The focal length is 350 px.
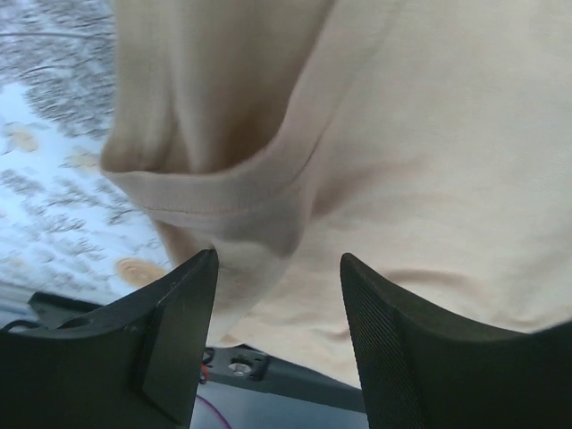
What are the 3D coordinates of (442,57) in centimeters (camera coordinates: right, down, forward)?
(4.8, -4.7, 10.2)

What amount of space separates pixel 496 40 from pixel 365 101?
39 mm

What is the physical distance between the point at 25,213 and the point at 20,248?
0.147 ft

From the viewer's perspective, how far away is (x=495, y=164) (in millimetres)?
124

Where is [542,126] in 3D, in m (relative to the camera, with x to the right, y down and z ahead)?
(0.085, -0.030, 0.112)

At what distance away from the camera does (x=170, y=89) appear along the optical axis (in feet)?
0.410

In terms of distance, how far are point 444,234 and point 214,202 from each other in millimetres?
99

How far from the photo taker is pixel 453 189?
13.5 centimetres

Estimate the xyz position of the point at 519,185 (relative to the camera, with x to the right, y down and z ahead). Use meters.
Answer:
(0.090, -0.012, 0.129)

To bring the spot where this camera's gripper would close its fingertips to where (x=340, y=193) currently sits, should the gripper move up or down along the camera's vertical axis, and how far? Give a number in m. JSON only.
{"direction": "up", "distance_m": 0.028}

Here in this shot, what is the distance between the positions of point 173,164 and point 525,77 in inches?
4.93

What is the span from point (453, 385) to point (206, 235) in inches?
4.31

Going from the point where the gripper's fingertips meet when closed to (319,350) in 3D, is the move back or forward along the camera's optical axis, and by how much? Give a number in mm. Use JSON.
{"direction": "forward", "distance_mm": 67}

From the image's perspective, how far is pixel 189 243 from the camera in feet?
0.505

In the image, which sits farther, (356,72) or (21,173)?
(21,173)

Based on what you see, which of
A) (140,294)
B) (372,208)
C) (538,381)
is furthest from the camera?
(372,208)

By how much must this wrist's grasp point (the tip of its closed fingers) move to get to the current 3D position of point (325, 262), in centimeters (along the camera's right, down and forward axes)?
(2.5, 0.5, 3.0)

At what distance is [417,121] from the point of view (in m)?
0.118

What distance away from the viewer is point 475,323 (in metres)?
0.076

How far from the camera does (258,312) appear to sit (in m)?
0.208

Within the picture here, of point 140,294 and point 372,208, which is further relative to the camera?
point 372,208

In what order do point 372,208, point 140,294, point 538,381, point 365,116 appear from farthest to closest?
point 372,208 → point 365,116 → point 140,294 → point 538,381

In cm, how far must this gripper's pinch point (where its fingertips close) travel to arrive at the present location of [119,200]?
8.7

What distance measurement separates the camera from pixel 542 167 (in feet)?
0.401

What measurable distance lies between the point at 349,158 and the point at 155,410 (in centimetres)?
10.1

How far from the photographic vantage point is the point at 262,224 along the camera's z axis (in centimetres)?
14.3

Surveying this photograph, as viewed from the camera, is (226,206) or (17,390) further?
(226,206)
